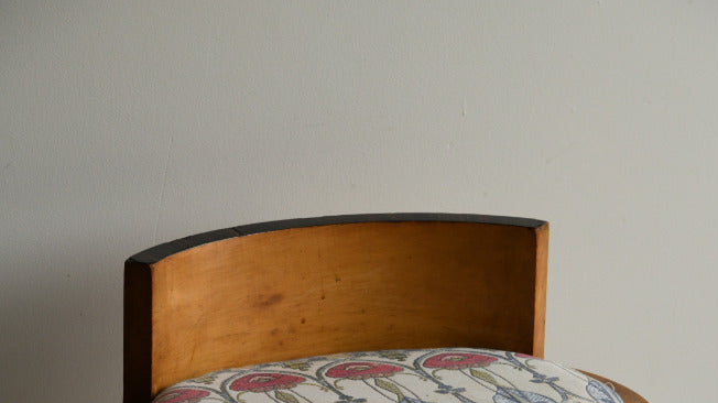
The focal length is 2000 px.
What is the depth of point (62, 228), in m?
1.908
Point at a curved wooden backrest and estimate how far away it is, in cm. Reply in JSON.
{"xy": [330, 293], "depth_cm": 185.9}
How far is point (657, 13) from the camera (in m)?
2.020
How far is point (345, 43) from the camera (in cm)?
193.4
